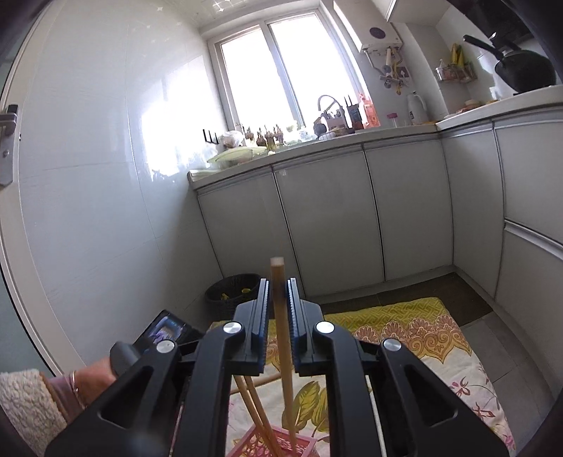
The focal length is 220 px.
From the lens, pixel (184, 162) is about 958 millimeters away.
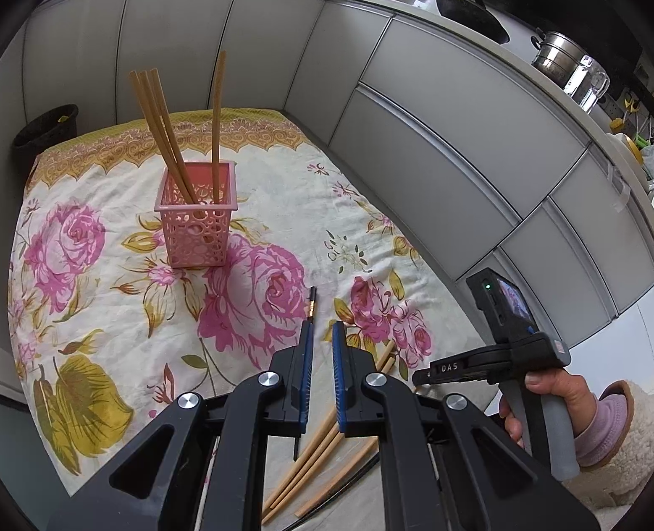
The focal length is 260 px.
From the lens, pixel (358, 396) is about 74 millimeters away.
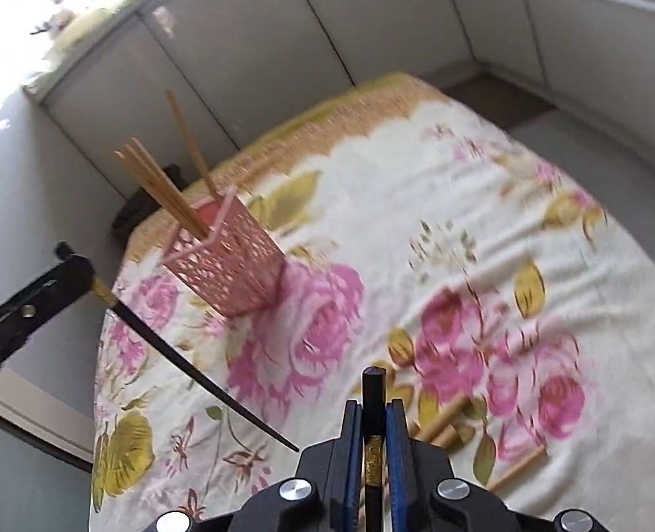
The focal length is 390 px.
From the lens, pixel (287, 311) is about 371 millimeters away.
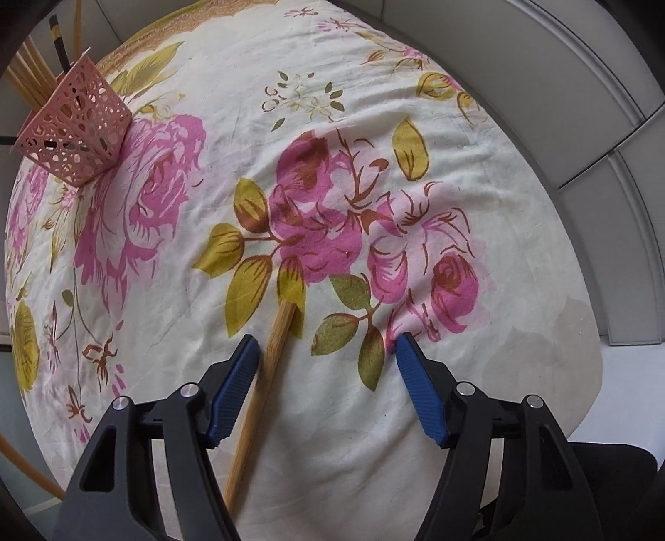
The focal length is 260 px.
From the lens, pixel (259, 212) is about 135 millimeters away.
